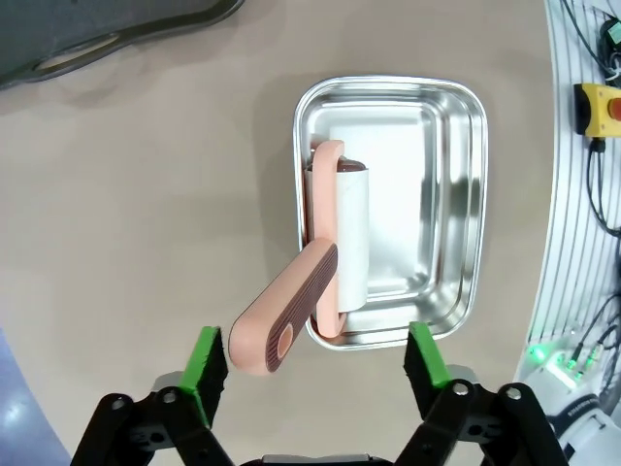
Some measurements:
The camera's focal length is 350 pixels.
How far away does the handle at (280,324) sit from the point where this was shot in centimeters?

13.5

Could you estimate how far the yellow stop button box at (600,106) is from the camera in centimeters?

34.9

Is distance camera to point (245,175) smaller than 40 centimetres? True or false?

true

Checking: how far is point (390,133) from my camera right now in centimeters?

25.7

Is point (360,90) nearer to the point the photo was taken from than point (291,267)? True or false?

false

Camera-to-point (69,216) range in centimeters?

25.6

What is the Euclidean distance between the handle at (280,324) and point (69,216) in centimeters?

23.7

